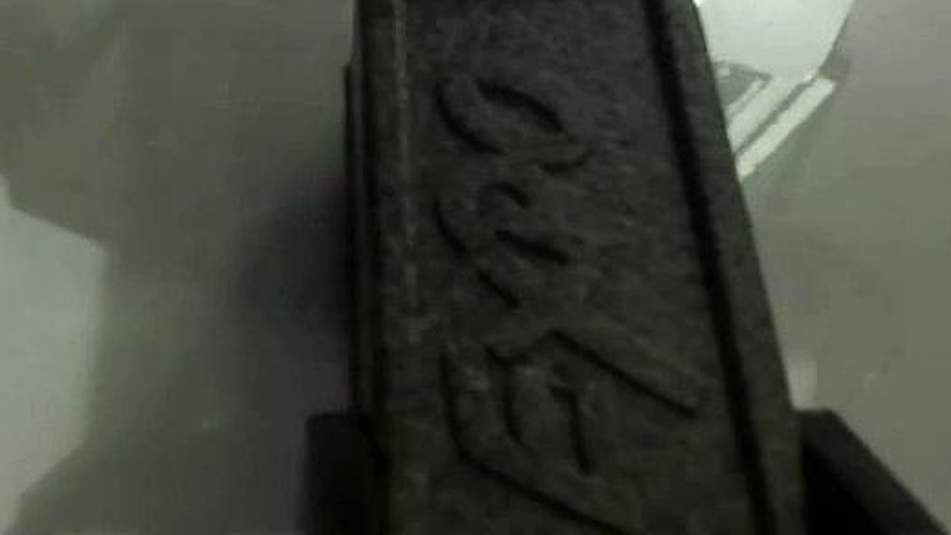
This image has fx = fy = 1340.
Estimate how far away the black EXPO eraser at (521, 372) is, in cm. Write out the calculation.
True size ≈ 4.8 cm
Endpoints: (356, 402), (772, 327)
Size in the image = √((772 - 356)² + (402 - 327)²) = 423 px
Depth = focal length · true size / size in the image = 1340 · 4.8 / 423 = 15.2 cm
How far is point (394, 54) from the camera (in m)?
0.170
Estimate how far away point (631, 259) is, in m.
0.158
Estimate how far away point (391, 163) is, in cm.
16.0
